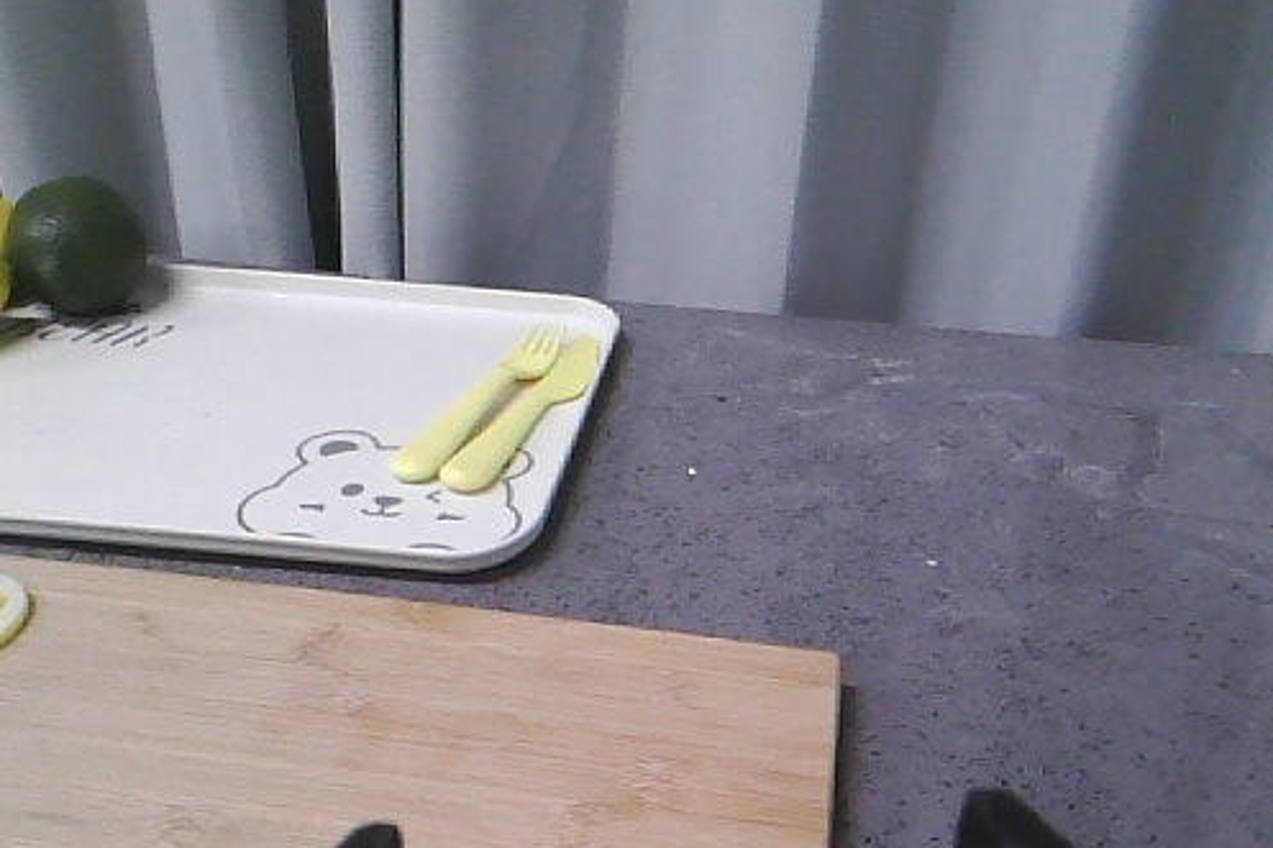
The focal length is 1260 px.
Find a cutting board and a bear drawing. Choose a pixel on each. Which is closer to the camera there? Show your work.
Cutting board: at (88, 805), depth ≈ 35.5 cm
Bear drawing: at (344, 495), depth ≈ 52.5 cm
Depths: 35.5 < 52.5
Closer to the camera: cutting board
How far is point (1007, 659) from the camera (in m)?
0.45
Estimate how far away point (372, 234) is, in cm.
73.6
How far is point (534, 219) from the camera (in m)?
0.75
